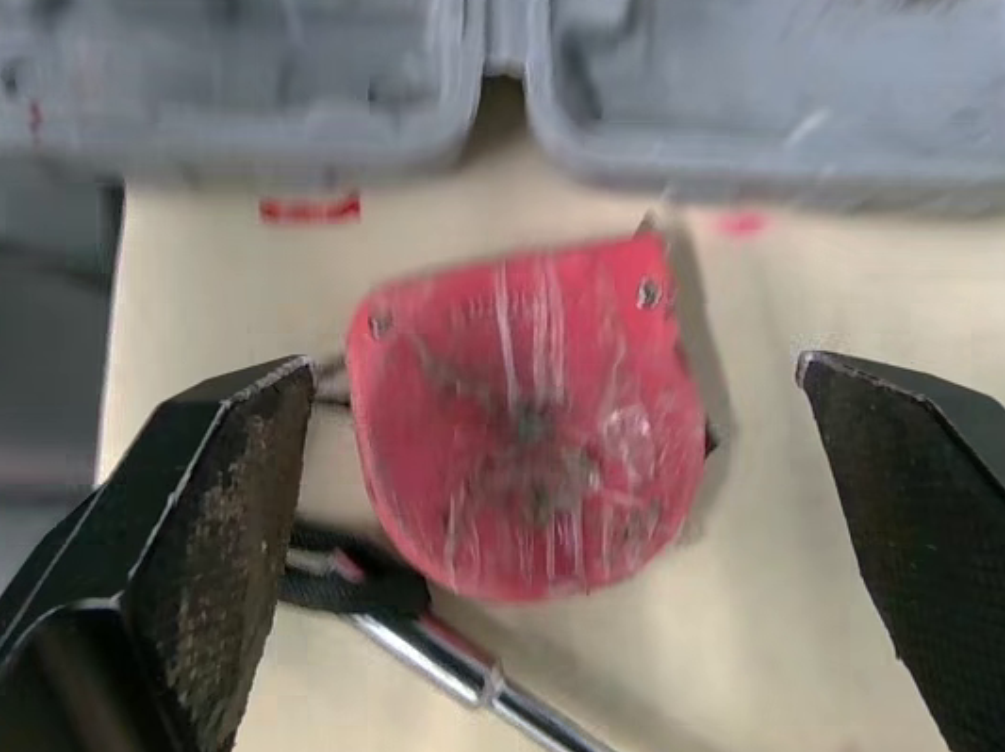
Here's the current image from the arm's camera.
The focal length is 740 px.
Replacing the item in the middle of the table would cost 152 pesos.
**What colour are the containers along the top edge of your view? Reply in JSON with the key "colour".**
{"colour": "grey"}

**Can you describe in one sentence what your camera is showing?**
A scuffed red object that looks like a tape measure lies on a pale surface between two dark gripper fingers, with a shiny metal tool below it and two bins behind.

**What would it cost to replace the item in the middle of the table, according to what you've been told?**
152 pesos

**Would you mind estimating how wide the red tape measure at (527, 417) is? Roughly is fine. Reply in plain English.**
The red tape measure at (527, 417) is roughly 59 millimeters across.

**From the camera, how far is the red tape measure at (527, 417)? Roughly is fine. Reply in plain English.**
The red tape measure at (527, 417) is at a depth of 125 millimeters.

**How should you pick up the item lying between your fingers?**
Close evenly on its sides, then lift.

